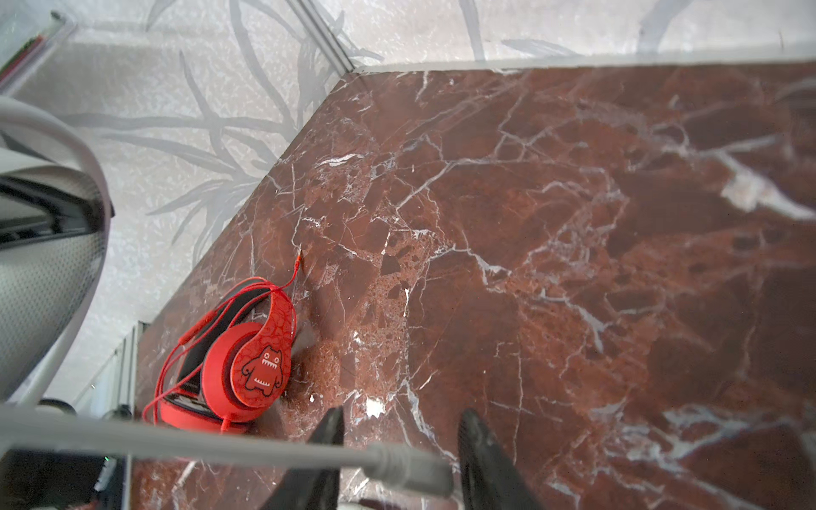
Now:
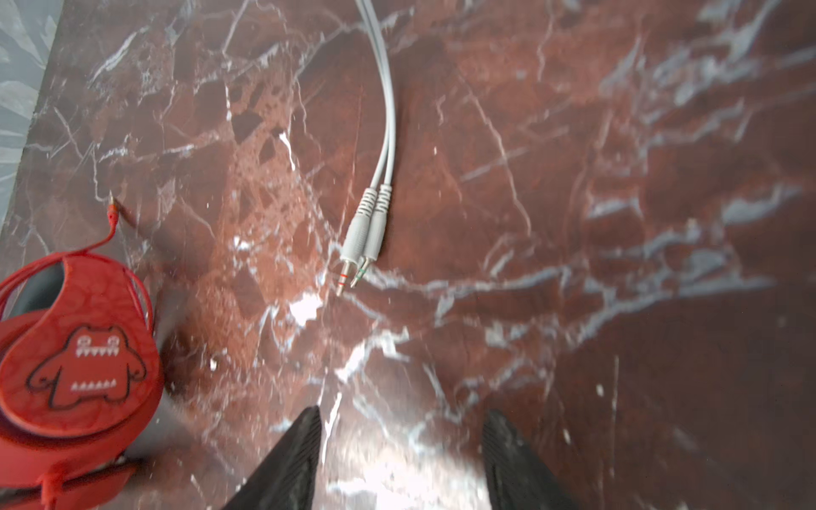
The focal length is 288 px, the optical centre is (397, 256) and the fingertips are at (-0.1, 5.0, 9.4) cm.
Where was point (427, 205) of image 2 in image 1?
[465, 401]
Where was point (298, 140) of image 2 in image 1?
[414, 301]
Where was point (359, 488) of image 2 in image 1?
out of view
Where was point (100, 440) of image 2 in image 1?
[251, 411]
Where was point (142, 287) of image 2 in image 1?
[294, 320]
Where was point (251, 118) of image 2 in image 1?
[394, 264]
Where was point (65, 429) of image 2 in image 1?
[244, 400]
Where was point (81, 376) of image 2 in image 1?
[259, 375]
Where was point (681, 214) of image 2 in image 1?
out of view
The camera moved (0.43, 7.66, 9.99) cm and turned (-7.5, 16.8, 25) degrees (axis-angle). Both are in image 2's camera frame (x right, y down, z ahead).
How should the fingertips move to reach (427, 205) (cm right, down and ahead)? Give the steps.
In image 1: (465, 401)
Lens distortion: small, but non-square pixels can throw off triangulation
Depth by eye ~ 13.2 cm
Right of the camera = (x - centre x) * depth / focal length = (427 - 397) * 13.2 / 288 = 1.4 cm
Down from the camera = (y - centre y) * depth / focal length = (205 - 256) * 13.2 / 288 = -2.3 cm
From the fingertips = (right, down, depth) - fingertips = (1.4, -2.3, 13.2) - (-0.1, 5.0, 9.4) = (1.5, -7.3, 3.8) cm
Between the fingers? no
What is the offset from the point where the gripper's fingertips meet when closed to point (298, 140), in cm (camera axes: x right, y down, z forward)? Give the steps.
In image 1: (414, 301)
Lens distortion: small, but non-square pixels can throw off triangulation
Depth by eye ~ 17.3 cm
Right of the camera ~ -5.9 cm
Down from the camera ~ -6.5 cm
From the fingertips = (right, down, depth) - fingertips = (-5.9, -6.5, 17.3) - (-0.1, 5.0, 9.4) = (-5.8, -11.5, 7.9) cm
Between the fingers? no
